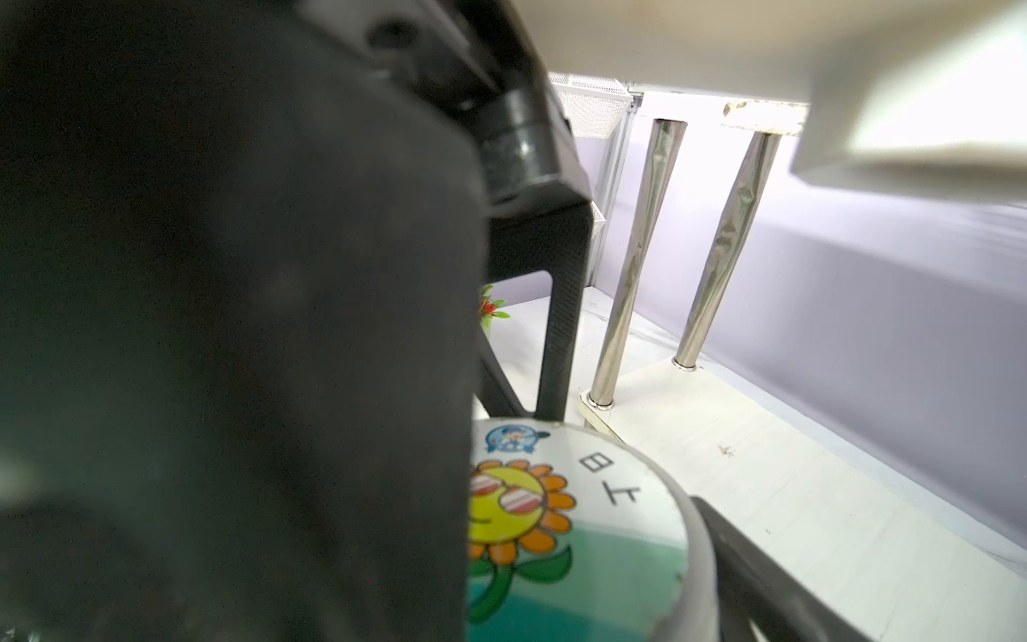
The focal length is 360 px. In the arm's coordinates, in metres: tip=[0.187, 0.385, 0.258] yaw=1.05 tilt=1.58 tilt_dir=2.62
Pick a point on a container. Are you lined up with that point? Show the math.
Container: at (572, 527)
Going straight down, the gripper lands at: (509, 518)
Offset right in the image ~ 0.010 m
Offset up in the image ~ -0.016 m
Image right, in the arm's axes = (cos(yaw), sin(yaw)) = (cos(1.05), sin(1.05)) = (0.498, 0.867)
Image up, in the arm's axes = (-sin(yaw), cos(yaw)) = (-0.867, 0.498)
Move = offset right * image right + offset up * image up = 0.010 * (0.498, 0.867) + (-0.016) * (-0.867, 0.498) = (0.019, 0.001) m
Target = tip + move = (0.187, 0.385) + (0.019, 0.001) = (0.206, 0.386) m
Distance to move = sqrt(0.019**2 + 0.001**2) = 0.019 m
Lined up (within 0.02 m)? 0.019 < 0.02, so yes
